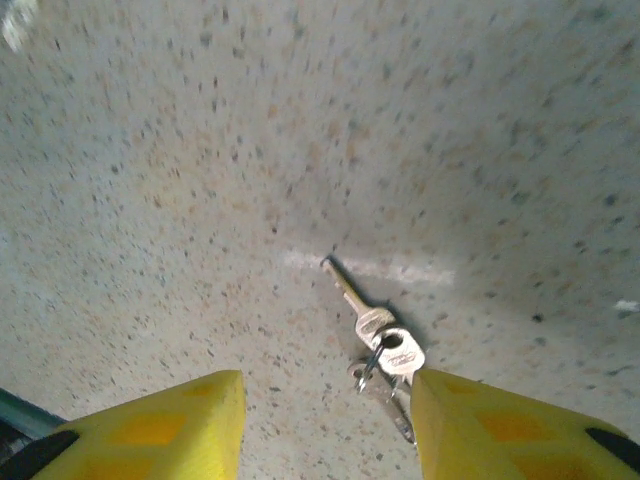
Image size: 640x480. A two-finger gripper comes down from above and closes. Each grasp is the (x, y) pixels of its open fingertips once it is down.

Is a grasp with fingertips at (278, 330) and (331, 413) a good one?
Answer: No

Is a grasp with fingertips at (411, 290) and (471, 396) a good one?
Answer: No

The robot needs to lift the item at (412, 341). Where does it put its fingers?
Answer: [[352, 308], [406, 404]]

